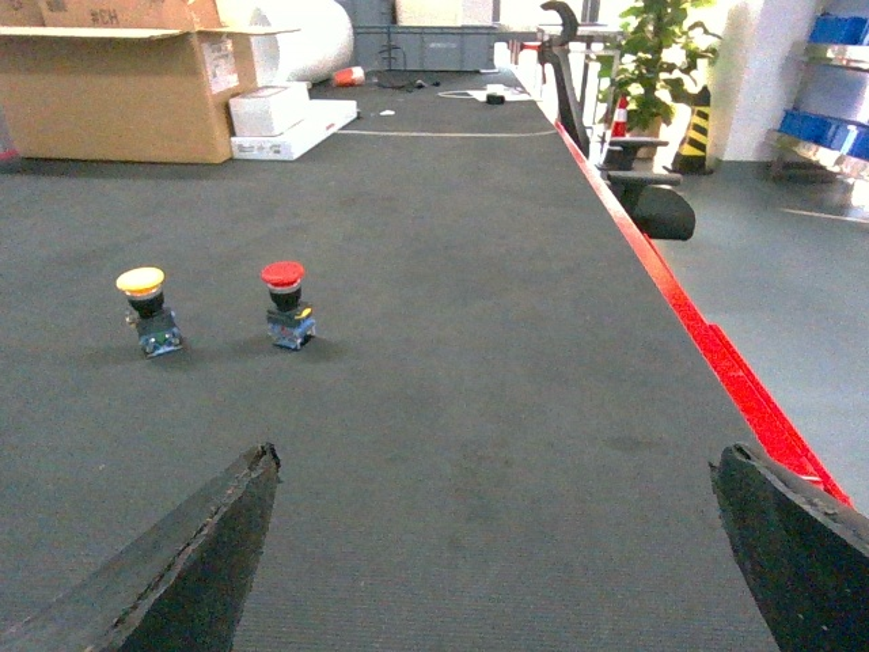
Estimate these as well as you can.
The distance separating the red-capped button at 288,272 from the fingertips is 43 cm.
